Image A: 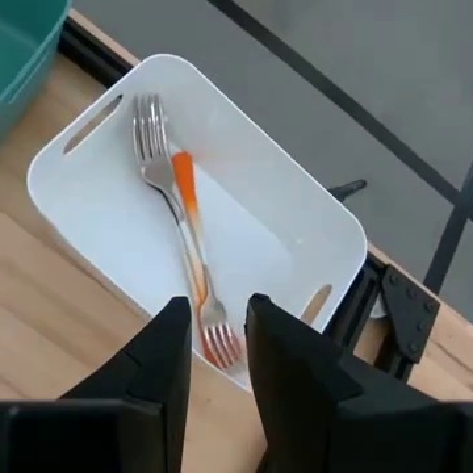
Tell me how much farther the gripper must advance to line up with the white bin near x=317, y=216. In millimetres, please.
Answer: Something like 195 millimeters.
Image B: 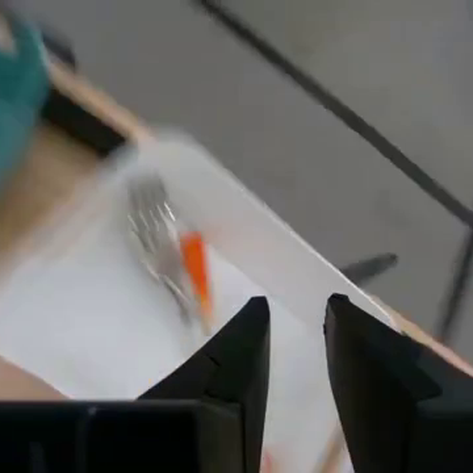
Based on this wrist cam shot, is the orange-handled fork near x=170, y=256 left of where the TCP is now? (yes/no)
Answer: Yes
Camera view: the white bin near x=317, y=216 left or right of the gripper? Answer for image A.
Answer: Right, as far as I can tell.
